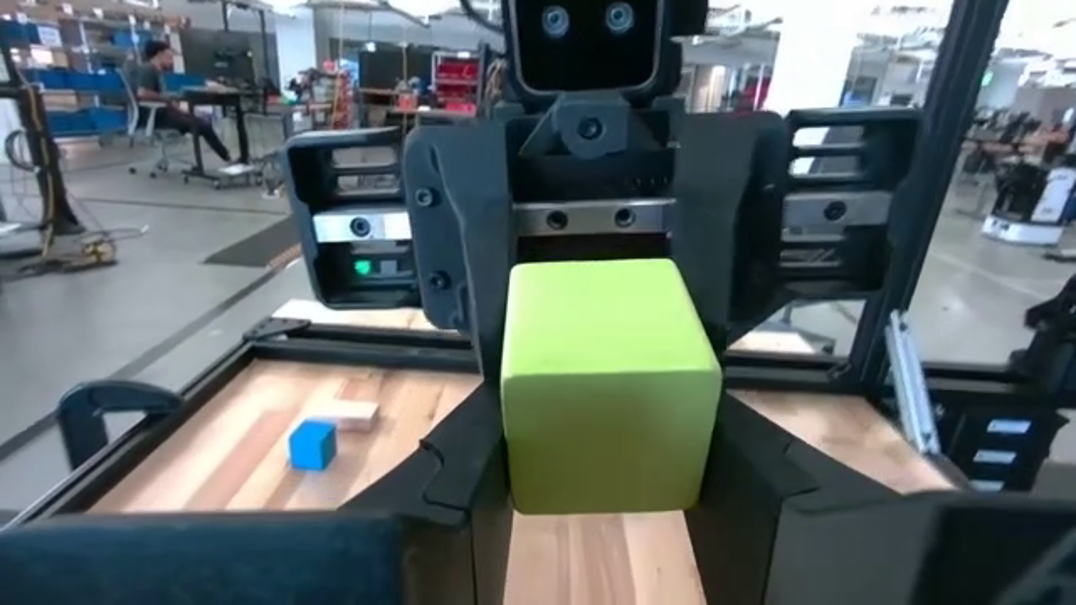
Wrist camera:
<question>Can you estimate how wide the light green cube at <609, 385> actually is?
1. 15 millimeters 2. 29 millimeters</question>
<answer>2</answer>
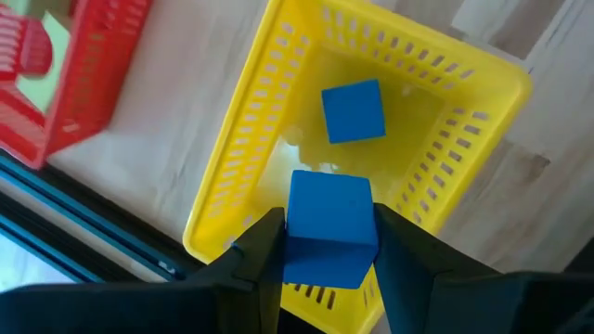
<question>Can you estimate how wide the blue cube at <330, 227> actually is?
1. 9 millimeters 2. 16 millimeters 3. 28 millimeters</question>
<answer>3</answer>
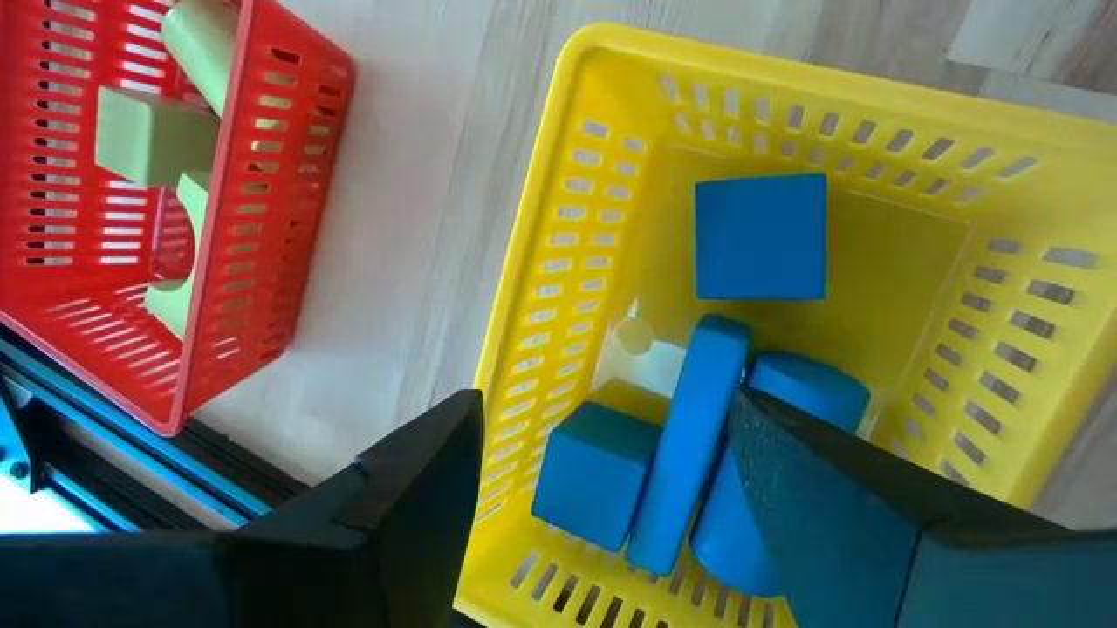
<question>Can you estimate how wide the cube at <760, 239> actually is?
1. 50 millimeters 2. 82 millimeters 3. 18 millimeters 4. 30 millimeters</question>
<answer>4</answer>
